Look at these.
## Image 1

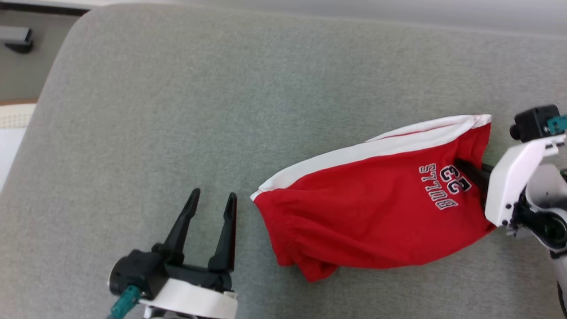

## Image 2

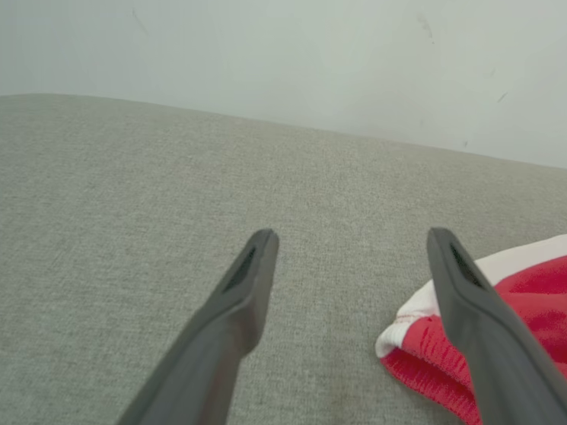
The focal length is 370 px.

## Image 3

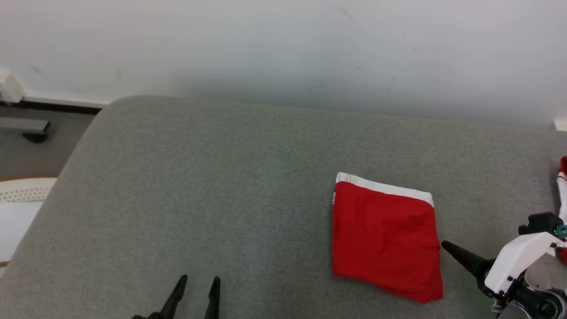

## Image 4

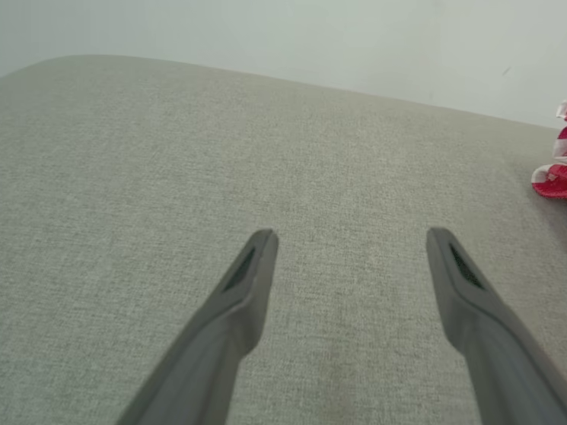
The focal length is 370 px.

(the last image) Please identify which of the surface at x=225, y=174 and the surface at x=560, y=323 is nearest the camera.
The surface at x=560, y=323.

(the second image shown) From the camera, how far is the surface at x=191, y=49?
Approx. 22.3 inches.

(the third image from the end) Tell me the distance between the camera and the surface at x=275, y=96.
Approx. 23.5 inches.

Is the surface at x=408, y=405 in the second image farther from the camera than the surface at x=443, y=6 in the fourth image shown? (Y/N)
N.

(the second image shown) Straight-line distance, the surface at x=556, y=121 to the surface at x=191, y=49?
Approx. 24.1 inches.

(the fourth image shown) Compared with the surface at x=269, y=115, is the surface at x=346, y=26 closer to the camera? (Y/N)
N.

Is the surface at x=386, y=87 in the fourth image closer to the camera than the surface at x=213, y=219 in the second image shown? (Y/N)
N.

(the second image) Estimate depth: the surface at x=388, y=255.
Approx. 8.3 inches.

